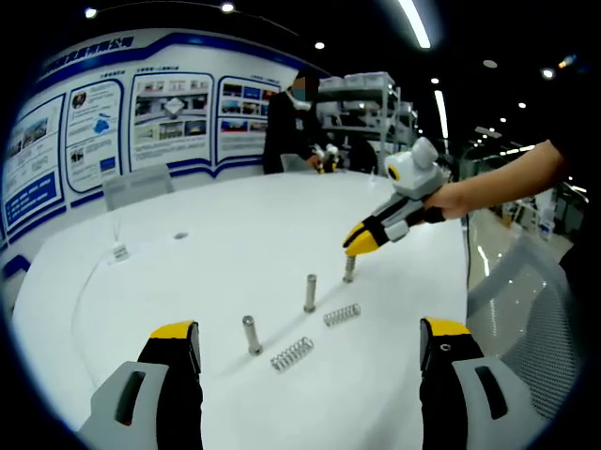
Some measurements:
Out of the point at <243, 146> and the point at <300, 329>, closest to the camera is the point at <300, 329>.
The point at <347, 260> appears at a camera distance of 0.303 meters.
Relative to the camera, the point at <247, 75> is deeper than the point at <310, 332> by 1.626 meters.
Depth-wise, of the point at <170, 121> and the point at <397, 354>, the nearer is the point at <397, 354>.
